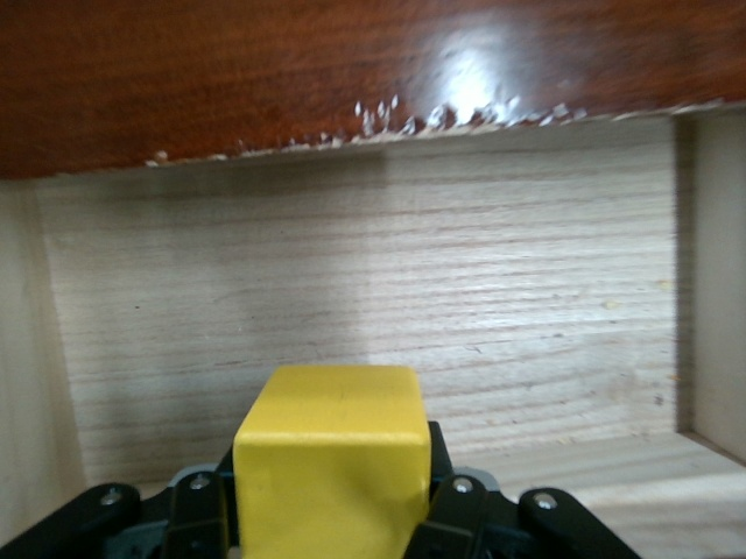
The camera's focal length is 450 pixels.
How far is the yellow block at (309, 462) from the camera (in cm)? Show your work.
Actual size ≈ 4.8 cm
Edges: (234, 462), (429, 462)
Size in pixels = 429 - 234 = 195 px
Distance = focal length × actual size / size in pixels = 450 × 4.8 / 195 = 11.1 cm
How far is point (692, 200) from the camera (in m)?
0.210
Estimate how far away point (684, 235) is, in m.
0.212
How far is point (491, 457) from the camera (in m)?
0.219
